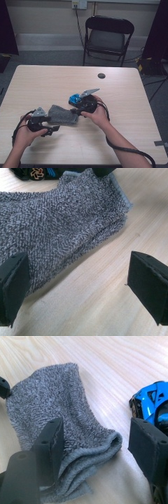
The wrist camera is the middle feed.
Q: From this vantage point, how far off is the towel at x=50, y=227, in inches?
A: 4.1
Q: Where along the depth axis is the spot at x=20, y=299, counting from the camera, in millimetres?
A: 75
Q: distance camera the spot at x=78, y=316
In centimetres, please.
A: 12.2
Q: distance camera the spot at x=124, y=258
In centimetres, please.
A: 16.6
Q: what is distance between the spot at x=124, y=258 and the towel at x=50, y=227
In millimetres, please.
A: 93
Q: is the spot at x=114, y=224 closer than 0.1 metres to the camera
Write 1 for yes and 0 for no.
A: 0
